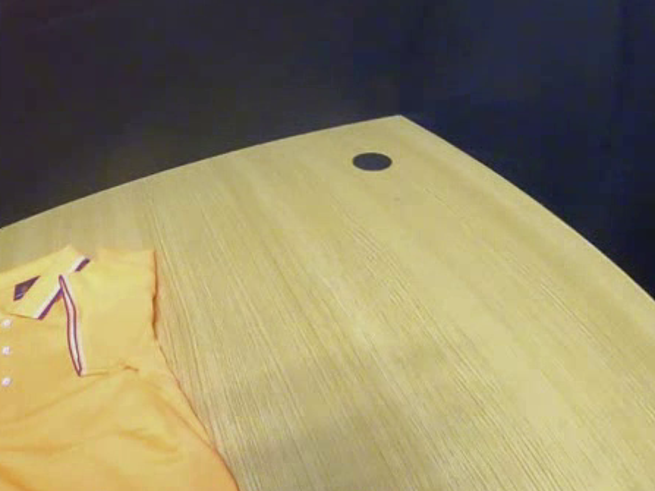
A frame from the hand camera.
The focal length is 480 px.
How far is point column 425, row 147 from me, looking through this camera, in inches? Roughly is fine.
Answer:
27
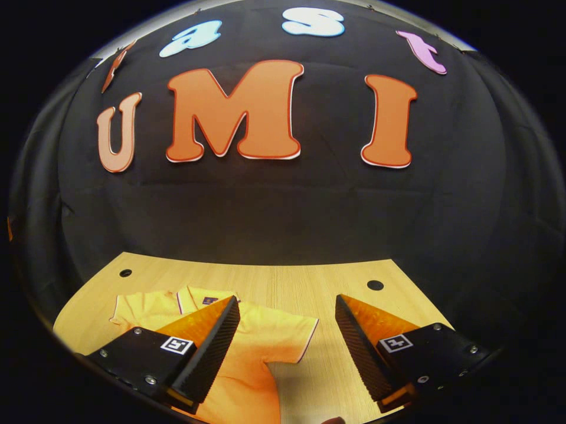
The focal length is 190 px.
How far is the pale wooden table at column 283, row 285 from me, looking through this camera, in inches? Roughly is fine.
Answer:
19
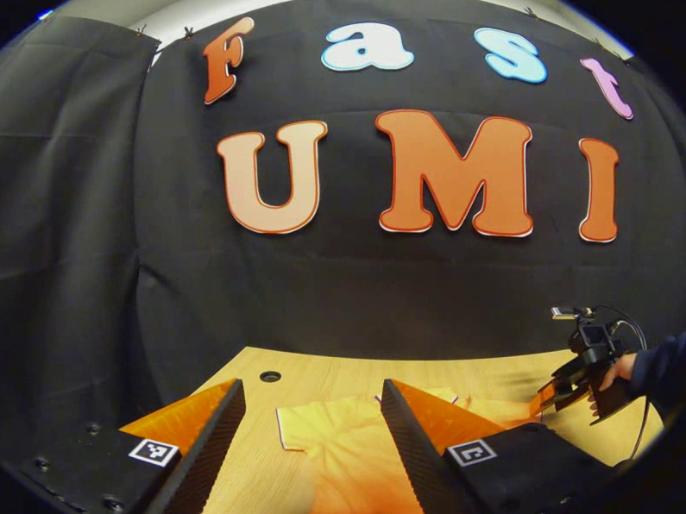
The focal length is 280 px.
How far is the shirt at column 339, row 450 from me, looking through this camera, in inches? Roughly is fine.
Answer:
13
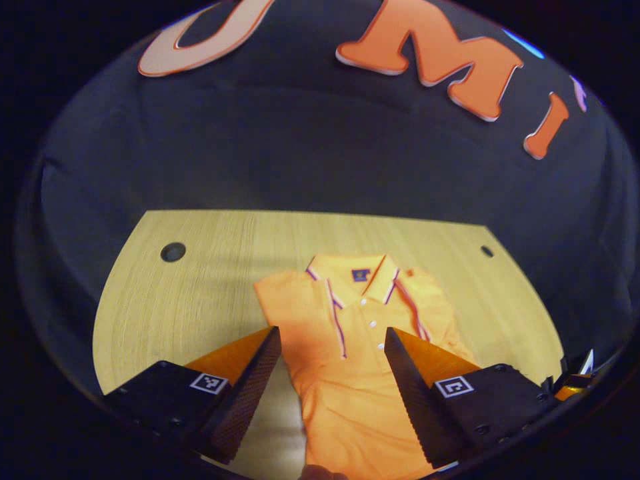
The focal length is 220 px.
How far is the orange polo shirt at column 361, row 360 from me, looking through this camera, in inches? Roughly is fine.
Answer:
10
